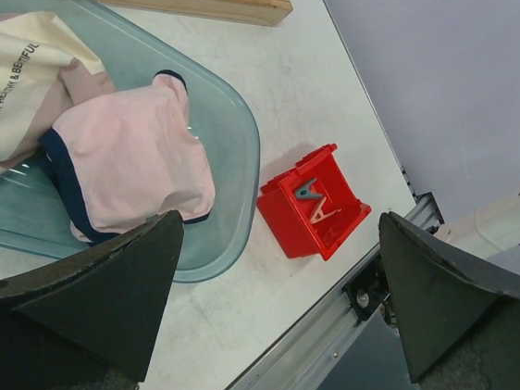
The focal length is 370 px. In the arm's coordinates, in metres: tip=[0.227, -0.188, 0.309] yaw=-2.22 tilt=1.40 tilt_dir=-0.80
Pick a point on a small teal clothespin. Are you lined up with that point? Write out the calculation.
Small teal clothespin: pixel (303, 192)
Where the gripper would land if it went straight down: (87, 292)
Offset right in the picture: about 0.267 m
Offset up in the picture: about 0.180 m
Picture right, in the arm's axes = (cos(yaw), sin(yaw)) = (cos(-2.22), sin(-2.22)) = (-0.605, -0.797)
Picture up, in the arm's axes = (-sin(yaw), cos(yaw)) = (0.797, -0.605)
Move = offset right * picture right + offset up * picture up = 0.267 * (-0.605, -0.797) + 0.180 * (0.797, -0.605) = (-0.018, -0.322) m
Goal = tip + move = (0.227, -0.188) + (-0.018, -0.322) = (0.209, -0.510) m
Distance to move = sqrt((-0.018)^2 + (-0.322)^2) = 0.323 m
Lined up (within 0.02 m)? 0.323 >= 0.02, so no
